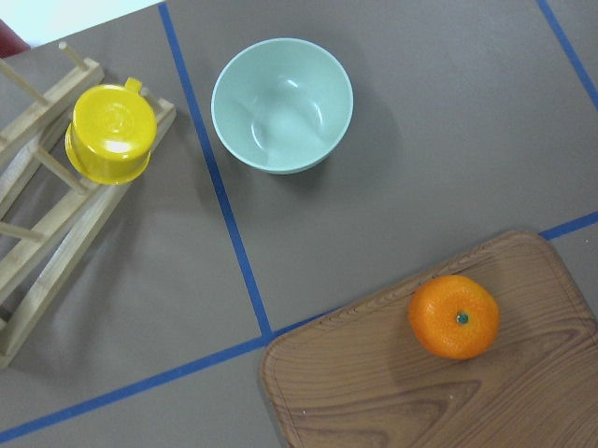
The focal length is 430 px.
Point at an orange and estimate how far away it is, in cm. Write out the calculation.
Location: (453, 313)
Edges: (424, 346), (483, 287)
Size in pixels = √((483 - 424)² + (346 - 287)²) = 83 px
Physical size ≈ 7.4 cm
Depth = focal length × physical size / size in pixels = 430 × 7.4 / 83 = 38.3 cm
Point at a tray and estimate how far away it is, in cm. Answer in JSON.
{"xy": [349, 378], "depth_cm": 40.6}
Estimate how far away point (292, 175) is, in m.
0.476
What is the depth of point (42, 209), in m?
0.455
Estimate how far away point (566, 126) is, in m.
0.477
